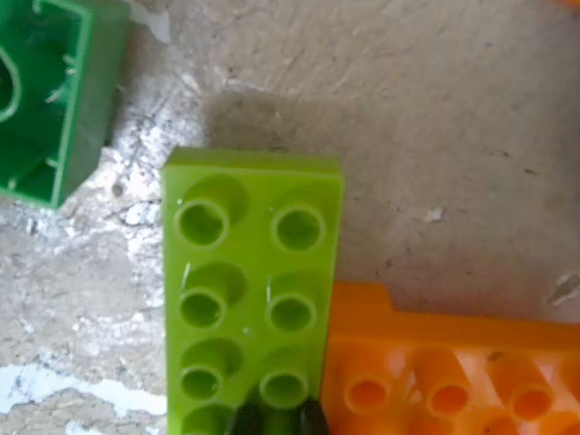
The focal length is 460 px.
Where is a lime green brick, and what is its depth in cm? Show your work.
Location: (249, 208)
Opposite edges: (239, 405), (254, 152)
Apparent size = √((254 - 239)² + (405 - 152)²) = 253 px
True size ≈ 4.8 cm
Distance = focal length × true size / apparent size = 460 × 4.8 / 253 = 8.7 cm
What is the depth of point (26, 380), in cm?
11.8
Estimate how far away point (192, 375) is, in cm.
9.0
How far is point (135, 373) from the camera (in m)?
0.117
